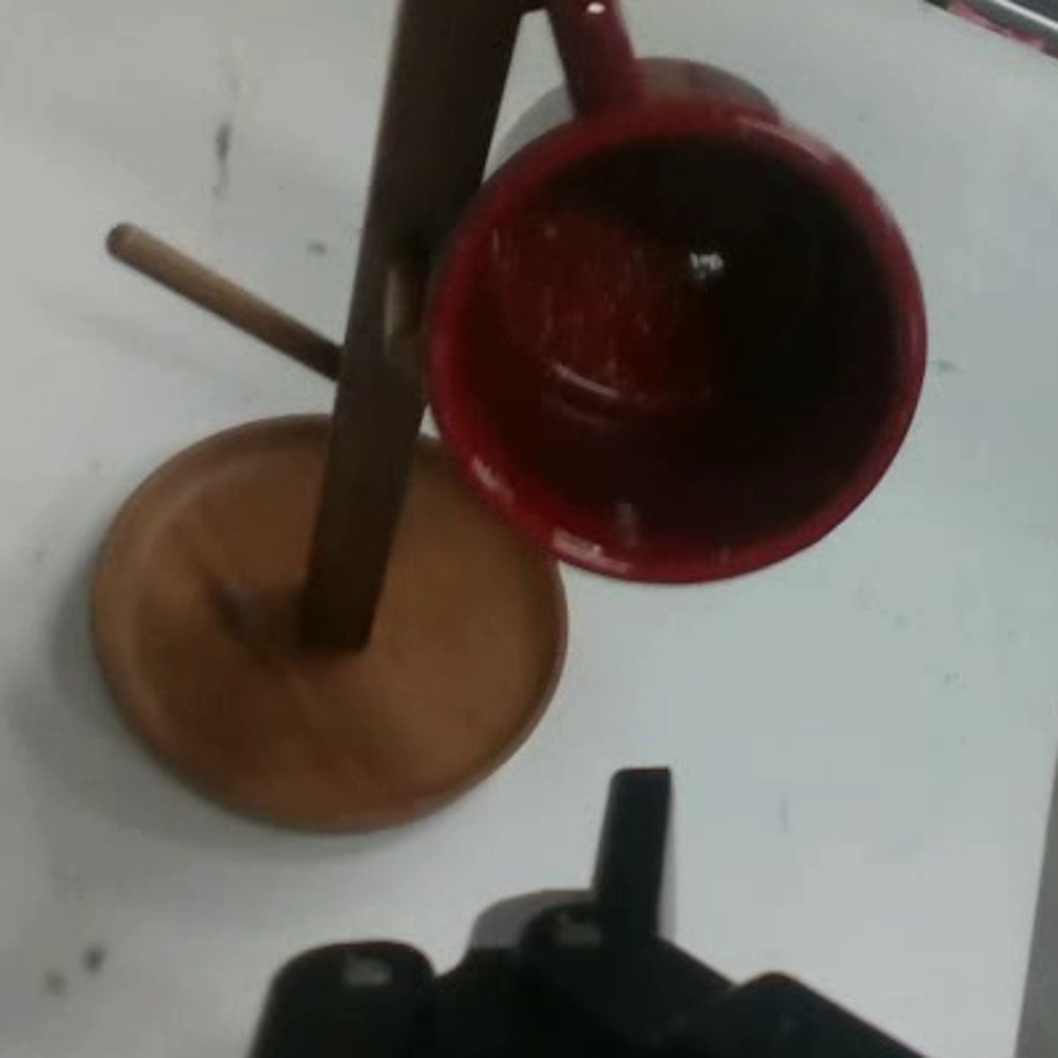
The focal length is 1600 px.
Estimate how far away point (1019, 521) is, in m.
0.655
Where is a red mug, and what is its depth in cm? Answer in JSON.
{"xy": [680, 306], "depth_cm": 40.2}
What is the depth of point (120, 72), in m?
0.638
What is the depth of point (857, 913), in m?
0.537
